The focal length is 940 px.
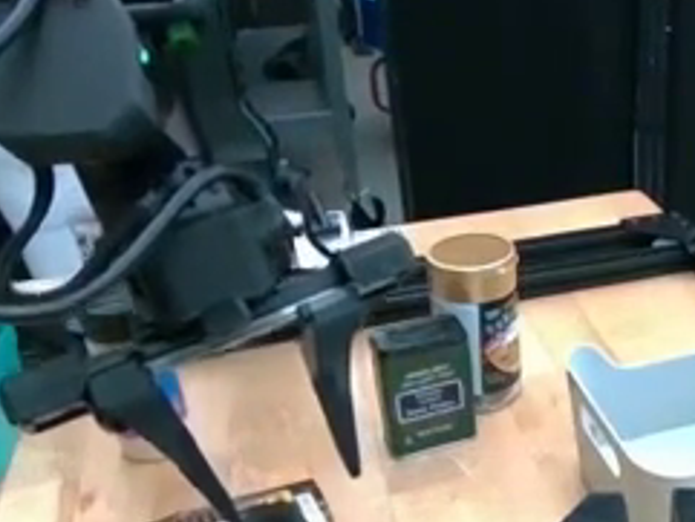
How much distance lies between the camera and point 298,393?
2.253 ft

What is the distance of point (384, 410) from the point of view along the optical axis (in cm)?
58.9

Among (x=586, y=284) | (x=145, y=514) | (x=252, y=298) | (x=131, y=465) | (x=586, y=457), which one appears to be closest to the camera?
(x=252, y=298)

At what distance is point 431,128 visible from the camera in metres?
1.558

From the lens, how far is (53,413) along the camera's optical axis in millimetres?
399

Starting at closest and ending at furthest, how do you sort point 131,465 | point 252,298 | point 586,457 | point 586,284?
1. point 252,298
2. point 586,457
3. point 131,465
4. point 586,284

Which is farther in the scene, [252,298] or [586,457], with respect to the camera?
[586,457]

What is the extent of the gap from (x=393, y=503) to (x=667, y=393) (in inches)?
7.33

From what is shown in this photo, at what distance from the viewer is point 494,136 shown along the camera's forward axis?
153.3cm

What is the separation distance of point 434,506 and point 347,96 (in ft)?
9.623

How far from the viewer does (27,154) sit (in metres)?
0.368

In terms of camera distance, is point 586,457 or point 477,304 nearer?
point 586,457

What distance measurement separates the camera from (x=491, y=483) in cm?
56.3

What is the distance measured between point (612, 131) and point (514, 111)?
0.160m

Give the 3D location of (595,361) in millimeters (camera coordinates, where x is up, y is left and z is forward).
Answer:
(-60, -149, 547)

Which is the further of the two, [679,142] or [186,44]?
[679,142]

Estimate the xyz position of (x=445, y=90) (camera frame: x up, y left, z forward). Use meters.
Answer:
(0.270, -0.162, 1.525)

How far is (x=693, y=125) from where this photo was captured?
1382mm

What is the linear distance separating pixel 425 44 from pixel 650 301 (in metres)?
0.857

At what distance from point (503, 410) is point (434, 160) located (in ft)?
3.252

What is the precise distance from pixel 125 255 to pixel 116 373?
2.66 inches

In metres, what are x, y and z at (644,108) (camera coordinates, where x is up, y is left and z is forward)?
(0.237, -0.454, 1.403)

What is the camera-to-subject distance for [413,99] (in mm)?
1543
